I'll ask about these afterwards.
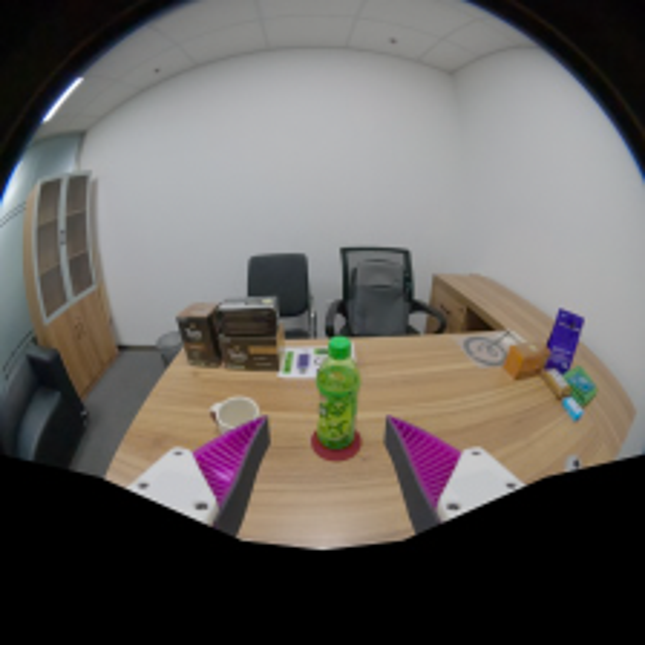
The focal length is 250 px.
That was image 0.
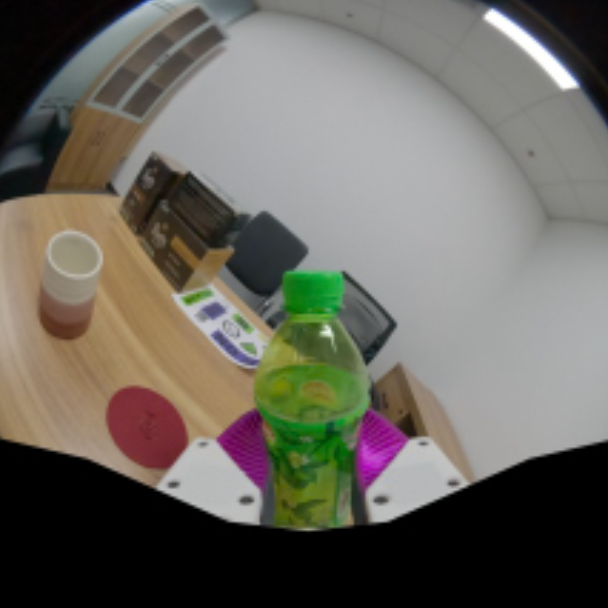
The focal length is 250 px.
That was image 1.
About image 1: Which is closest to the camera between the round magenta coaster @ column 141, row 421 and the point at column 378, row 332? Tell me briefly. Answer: Closer: the round magenta coaster @ column 141, row 421
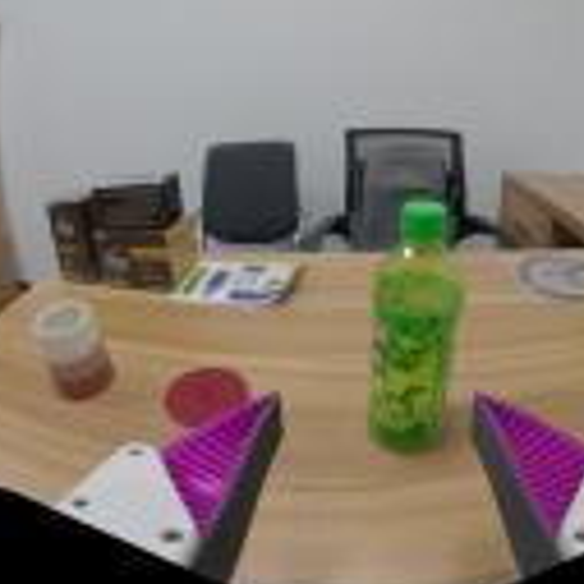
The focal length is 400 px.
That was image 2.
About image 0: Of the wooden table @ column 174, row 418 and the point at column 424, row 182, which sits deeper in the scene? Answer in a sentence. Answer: I think the point at column 424, row 182.
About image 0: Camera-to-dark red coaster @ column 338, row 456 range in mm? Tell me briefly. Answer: Approximately 378mm.
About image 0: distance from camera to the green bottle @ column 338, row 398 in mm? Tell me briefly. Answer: 335mm or so.
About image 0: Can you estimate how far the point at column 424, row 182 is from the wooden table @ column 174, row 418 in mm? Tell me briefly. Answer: roughly 1901mm
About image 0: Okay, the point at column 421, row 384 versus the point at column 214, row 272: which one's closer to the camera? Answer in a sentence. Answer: That's the point at column 421, row 384.
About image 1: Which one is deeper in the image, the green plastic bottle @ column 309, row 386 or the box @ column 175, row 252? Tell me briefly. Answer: The box.
